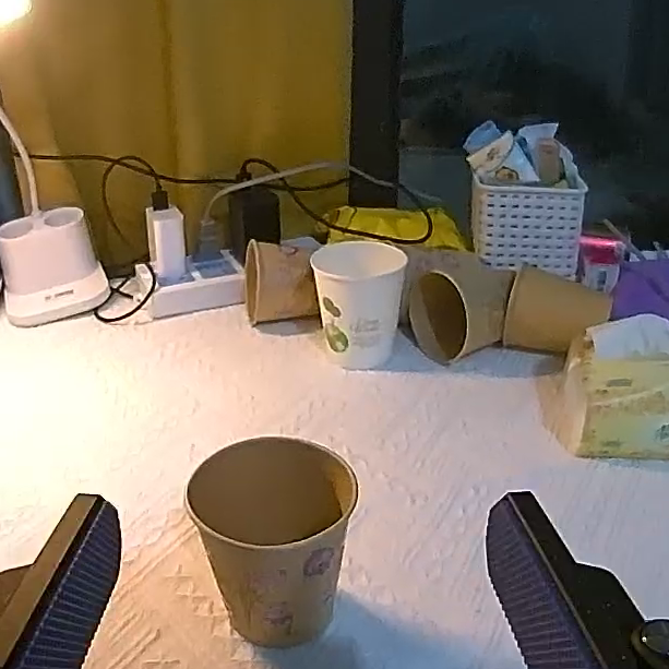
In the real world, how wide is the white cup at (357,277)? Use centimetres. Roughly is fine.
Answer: 6 centimetres
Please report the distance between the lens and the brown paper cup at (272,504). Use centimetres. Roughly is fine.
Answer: 31 centimetres
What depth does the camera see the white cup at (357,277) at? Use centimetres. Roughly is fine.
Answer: 47 centimetres
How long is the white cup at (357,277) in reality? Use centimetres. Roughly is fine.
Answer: 10 centimetres
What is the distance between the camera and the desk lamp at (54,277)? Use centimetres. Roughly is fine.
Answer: 61 centimetres
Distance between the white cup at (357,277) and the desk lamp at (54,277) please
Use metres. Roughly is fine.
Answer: 0.31 metres
